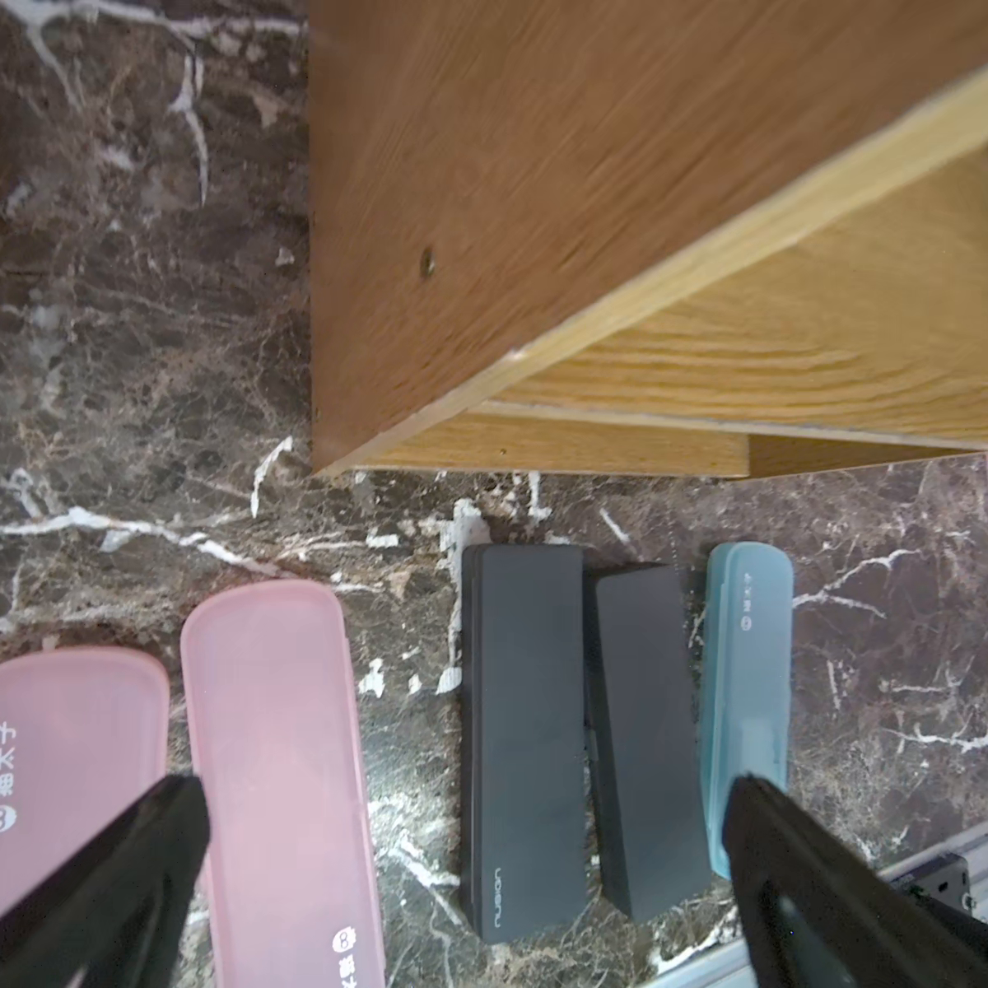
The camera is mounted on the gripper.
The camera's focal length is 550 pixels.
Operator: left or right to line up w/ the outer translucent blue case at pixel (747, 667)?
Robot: right
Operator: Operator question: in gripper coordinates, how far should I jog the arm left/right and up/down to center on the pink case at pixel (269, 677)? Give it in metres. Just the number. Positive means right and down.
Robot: [-0.089, 0.099]
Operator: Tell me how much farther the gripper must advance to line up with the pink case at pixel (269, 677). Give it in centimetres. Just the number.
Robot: 13.0
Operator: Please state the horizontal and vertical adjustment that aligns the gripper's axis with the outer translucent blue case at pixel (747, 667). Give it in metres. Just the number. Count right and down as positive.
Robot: [0.203, 0.194]
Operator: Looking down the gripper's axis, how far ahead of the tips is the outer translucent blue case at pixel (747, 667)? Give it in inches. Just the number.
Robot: 9.3
